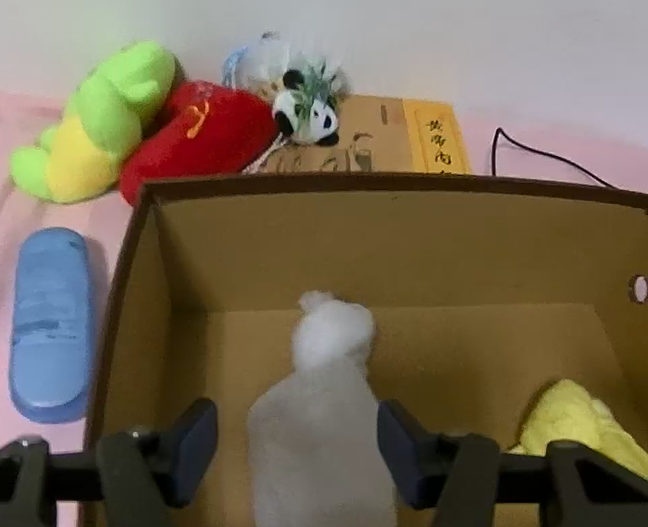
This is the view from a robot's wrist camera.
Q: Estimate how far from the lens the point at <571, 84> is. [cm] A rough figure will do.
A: Around 48 cm.
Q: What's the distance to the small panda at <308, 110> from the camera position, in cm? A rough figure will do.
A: Around 42 cm.
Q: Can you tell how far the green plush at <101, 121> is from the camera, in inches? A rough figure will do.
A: Around 14 in.
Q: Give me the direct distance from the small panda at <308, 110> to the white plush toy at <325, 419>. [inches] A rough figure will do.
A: Around 11 in.
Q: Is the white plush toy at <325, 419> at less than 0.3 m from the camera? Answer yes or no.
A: Yes.
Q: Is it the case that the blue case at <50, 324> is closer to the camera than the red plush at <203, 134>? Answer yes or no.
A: Yes.
